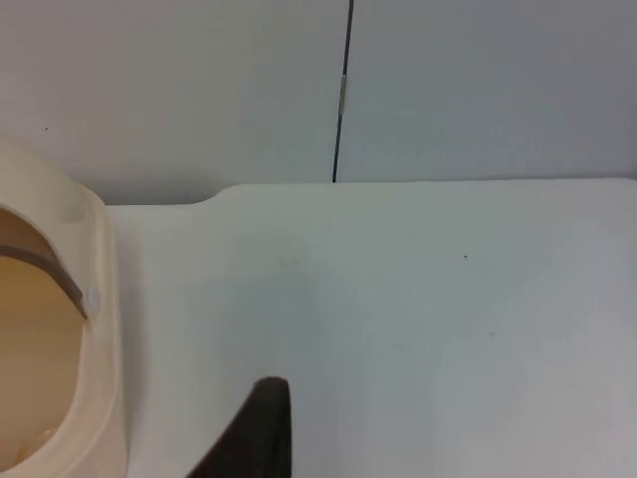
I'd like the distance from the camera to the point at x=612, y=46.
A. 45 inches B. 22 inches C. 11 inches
B
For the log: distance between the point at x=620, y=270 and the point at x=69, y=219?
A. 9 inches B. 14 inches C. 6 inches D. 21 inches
D
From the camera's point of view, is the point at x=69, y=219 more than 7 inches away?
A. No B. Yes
B
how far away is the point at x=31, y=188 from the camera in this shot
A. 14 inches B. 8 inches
A
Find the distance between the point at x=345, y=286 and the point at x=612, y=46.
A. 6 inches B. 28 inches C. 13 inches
C
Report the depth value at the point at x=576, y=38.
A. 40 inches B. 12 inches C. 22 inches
C
